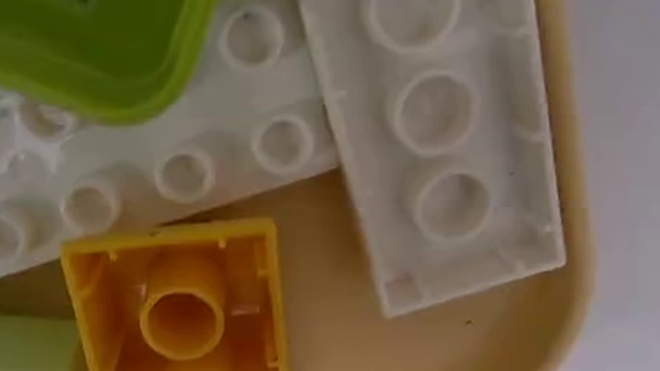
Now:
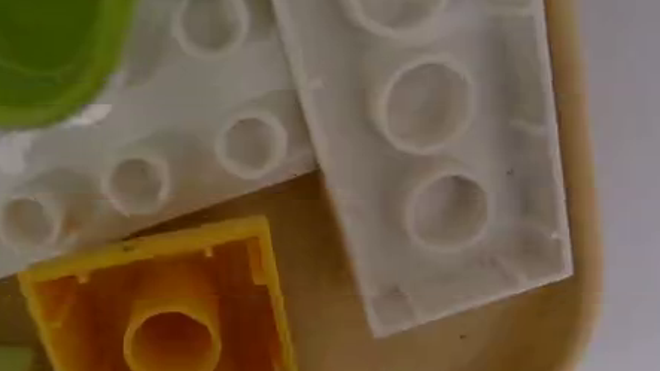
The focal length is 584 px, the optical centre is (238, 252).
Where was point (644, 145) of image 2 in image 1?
[634, 150]
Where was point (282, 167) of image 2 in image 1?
[309, 164]
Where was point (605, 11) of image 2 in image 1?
[598, 31]
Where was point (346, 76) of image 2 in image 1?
[366, 87]
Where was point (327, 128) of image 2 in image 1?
[348, 131]
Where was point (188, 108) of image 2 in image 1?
[230, 112]
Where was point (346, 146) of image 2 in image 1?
[365, 147]
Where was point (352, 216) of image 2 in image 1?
[369, 208]
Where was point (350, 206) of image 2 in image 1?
[368, 199]
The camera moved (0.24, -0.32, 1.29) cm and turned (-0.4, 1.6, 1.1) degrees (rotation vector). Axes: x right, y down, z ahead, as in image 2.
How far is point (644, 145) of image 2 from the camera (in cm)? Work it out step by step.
Same point in image 1: (634, 150)
Lens distortion: small
With the camera's turn undone = (634, 150) rotated by (0.4, -1.6, -1.1) degrees = (609, 140)
Parallax in x = 609 - 644 = -35 px
Pixels from centre = 609 - 238 = 371 px
Depth = (focal length * move right - pixels from centre * move ahead) / parallax = (584 * 0.24 - 371 * 1.29) / (-35) = (140.16 - 478.59) / (-35) = -338.43 / (-35) = 9.7 cm
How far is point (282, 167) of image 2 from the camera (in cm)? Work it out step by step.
Same point in image 1: (309, 164)
Lens distortion: small
With the camera's turn undone = (309, 164) rotated by (0.4, -1.6, -1.1) degrees = (291, 159)
Parallax in x = 291 - 282 = 9 px, too small to triangulate
Estimated depth ≈ 8.3 cm
